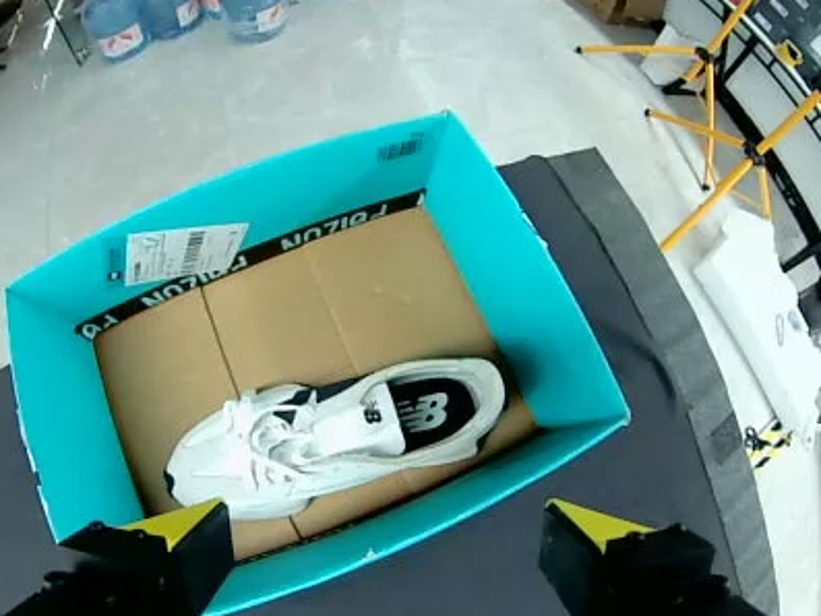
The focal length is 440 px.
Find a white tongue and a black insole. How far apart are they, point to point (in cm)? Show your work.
White tongue: at (360, 428), depth: about 30.2 cm
Black insole: at (433, 408), depth: about 36.4 cm
Offset across the image: about 5.7 cm
Depth offset = 36.4 - 30.2 = 6.2 cm
Distance = sqrt(offset across the image^2 + depth offset^2) = sqrt(5.7^2 + 6.2^2) = 8.4 cm
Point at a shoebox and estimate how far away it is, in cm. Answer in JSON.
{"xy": [365, 253], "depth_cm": 44.2}
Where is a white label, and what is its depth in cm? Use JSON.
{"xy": [195, 249], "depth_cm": 34.9}
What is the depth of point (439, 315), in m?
0.432
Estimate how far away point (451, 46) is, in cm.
161.8
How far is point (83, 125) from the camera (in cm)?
136.1
